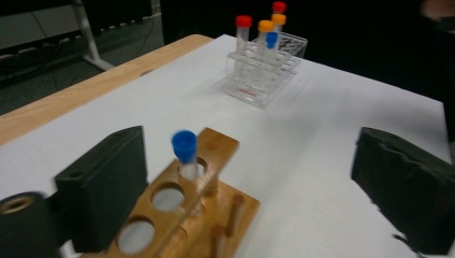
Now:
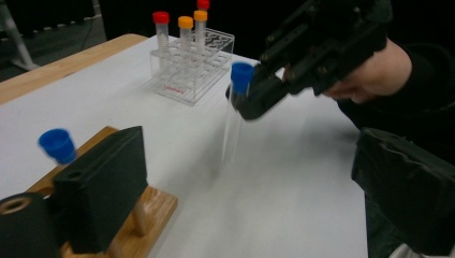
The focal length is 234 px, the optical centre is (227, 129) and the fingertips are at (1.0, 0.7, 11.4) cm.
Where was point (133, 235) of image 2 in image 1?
[223, 234]
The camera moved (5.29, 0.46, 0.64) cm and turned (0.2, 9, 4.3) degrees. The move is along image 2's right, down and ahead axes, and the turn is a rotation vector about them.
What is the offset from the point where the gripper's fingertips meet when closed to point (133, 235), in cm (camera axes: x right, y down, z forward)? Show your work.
Same point in image 1: (223, 234)
Lens distortion: small
Corrected for the turn = (223, 234) rotated by (-0.2, -9, -4.3) degrees = (194, 238)
Shift in x = 194 − 133 = 61 px
Pixels from centre = 194 − 227 = -33 px
Depth = (focal length × move right − pixels from centre × move ahead) ÷ shift = (234 × 5.29 − (-33) × 0.64) ÷ 61 = (1237.86 − (-21.12)) ÷ 61 = 1258.98 ÷ 61 = 20.6 cm
Right of the camera = (x − centre x) × depth ÷ focal length = (133 − 227) × 20.6 ÷ 234 = -8.3 cm
Down from the camera = (y − centre y) × depth ÷ focal length = (235 − 129) × 20.6 ÷ 234 = 9.3 cm
Offset = (right, down, depth) − fingertips = (-8.3, 9.3, 20.6) − (1.0, 0.7, 11.4) = (-9.3, 8.6, 9.2) cm
Between the fingers? no
